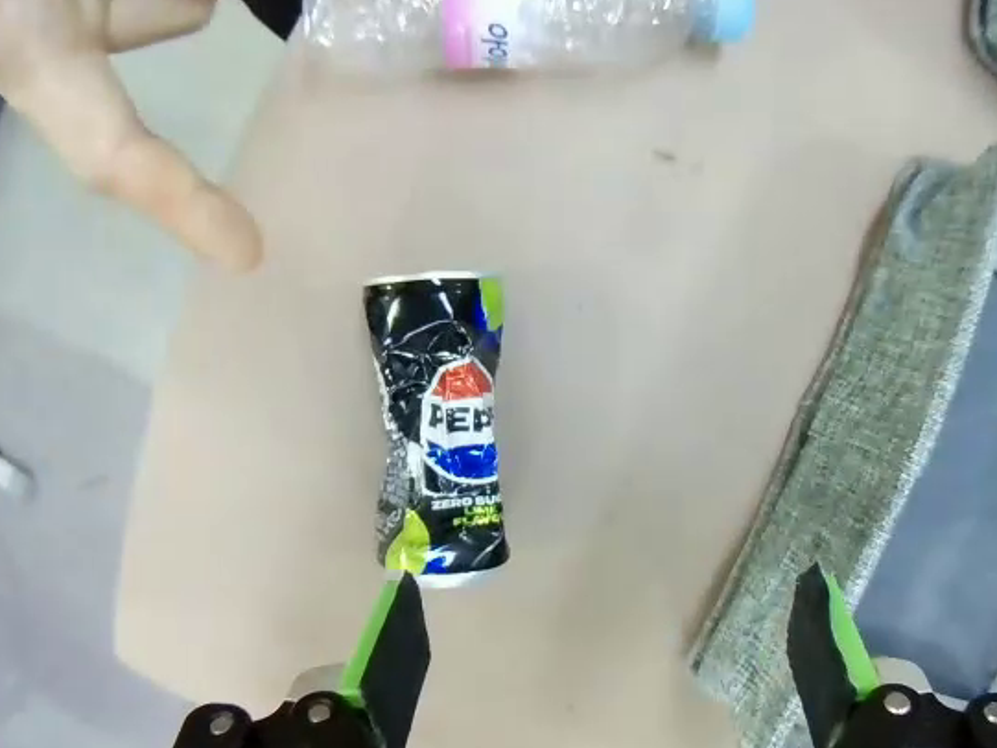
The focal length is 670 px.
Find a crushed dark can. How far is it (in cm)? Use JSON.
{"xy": [435, 323], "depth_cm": 21.4}
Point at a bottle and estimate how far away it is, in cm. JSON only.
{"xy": [386, 19], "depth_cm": 19.9}
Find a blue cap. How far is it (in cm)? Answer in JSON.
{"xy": [730, 21], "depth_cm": 22.2}
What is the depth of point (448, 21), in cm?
20.0
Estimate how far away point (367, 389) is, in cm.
26.4
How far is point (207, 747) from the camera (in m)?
0.081
